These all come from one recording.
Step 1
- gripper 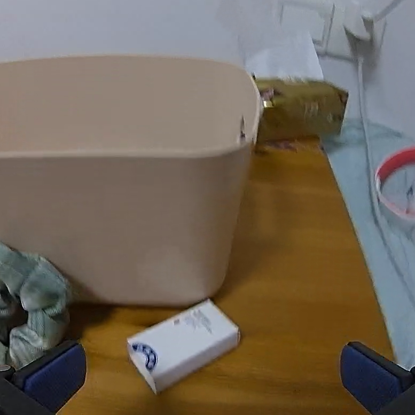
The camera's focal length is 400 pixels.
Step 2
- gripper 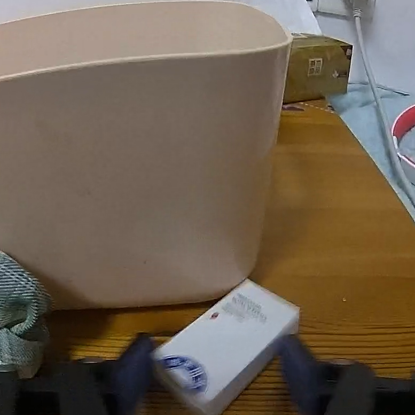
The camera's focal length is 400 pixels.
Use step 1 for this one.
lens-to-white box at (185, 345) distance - 22 cm
